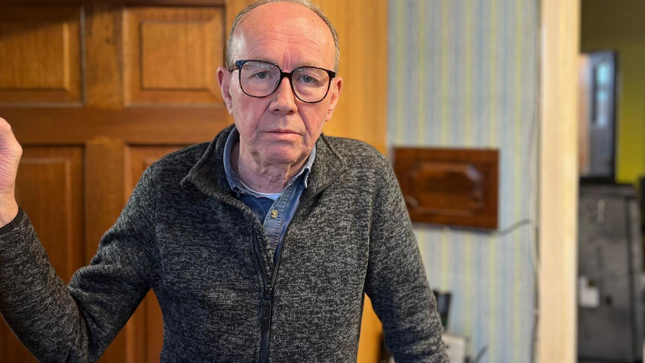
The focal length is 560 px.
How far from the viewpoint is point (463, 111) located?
2.16m

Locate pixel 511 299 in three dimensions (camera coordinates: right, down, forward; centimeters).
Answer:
(71, 45, 213)

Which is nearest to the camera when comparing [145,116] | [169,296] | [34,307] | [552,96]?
[34,307]

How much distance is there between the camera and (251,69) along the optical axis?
1.00 meters

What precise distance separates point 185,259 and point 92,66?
2.87ft

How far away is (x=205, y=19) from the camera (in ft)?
5.47

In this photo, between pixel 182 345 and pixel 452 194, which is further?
pixel 452 194

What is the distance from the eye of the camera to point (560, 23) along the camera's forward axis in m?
2.00

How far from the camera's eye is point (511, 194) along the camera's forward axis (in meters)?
2.11

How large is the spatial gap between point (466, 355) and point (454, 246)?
0.41 m

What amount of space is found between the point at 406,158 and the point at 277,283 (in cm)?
130

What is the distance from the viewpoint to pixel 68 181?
1.68m

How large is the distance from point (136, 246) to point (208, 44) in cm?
80

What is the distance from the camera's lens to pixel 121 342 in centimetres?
170

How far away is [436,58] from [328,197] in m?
1.26

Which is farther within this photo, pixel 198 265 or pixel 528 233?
pixel 528 233

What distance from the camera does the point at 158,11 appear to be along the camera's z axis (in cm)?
166

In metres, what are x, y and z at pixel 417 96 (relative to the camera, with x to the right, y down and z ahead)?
(0.38, -0.34, 2.24)

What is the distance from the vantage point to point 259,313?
1.06 meters

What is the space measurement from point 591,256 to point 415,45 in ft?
4.55

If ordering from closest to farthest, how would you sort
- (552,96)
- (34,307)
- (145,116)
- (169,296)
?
(34,307) < (169,296) < (145,116) < (552,96)

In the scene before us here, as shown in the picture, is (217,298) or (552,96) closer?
(217,298)

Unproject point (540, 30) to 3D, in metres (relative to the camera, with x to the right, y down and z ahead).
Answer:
(0.78, -0.55, 2.02)
